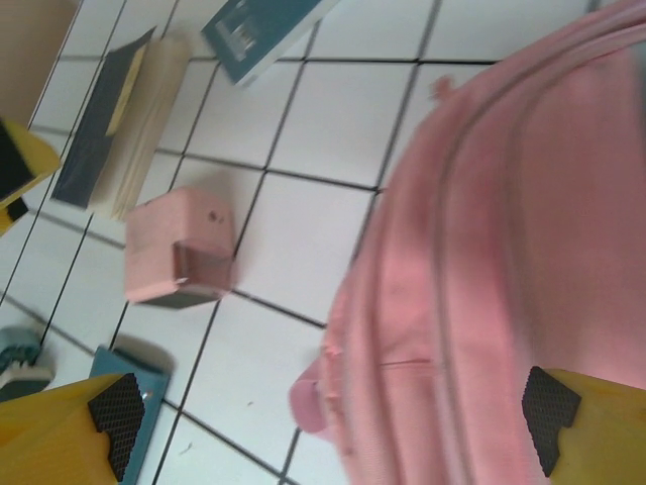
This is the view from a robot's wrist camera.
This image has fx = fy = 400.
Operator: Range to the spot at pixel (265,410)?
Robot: 27.3 centimetres
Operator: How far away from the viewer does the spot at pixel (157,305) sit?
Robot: 29.6 centimetres
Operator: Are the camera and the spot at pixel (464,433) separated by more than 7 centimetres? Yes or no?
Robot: Yes
